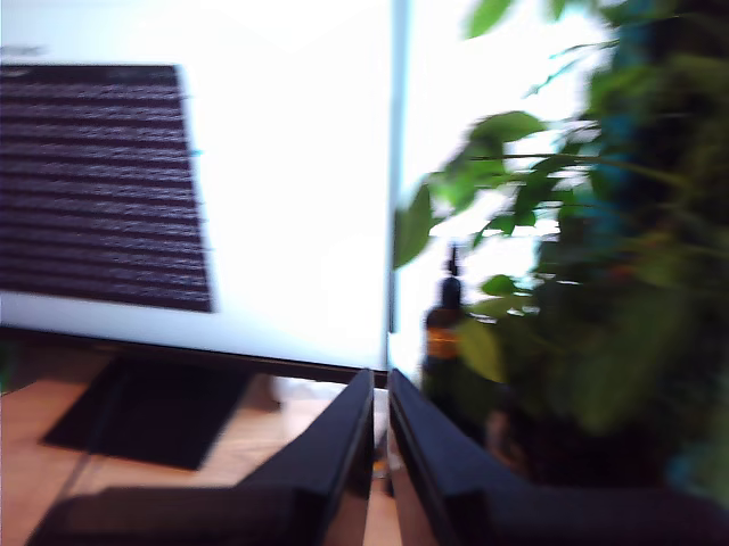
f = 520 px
The range from the camera to the plant at (615,228) is 37.7 cm.
The range from the camera to the monitor at (229,171) is 40.0 cm.
The camera's distance to the spot at pixel (231,32) comes out to 35.8 cm.
The camera sees the spot at pixel (272,256) at a depth of 42.4 cm.
The spot at pixel (72,518) is at a depth of 5.3 cm.
The offset in depth of the spot at pixel (301,407) relative to the spot at pixel (103,80) is 19.7 cm.
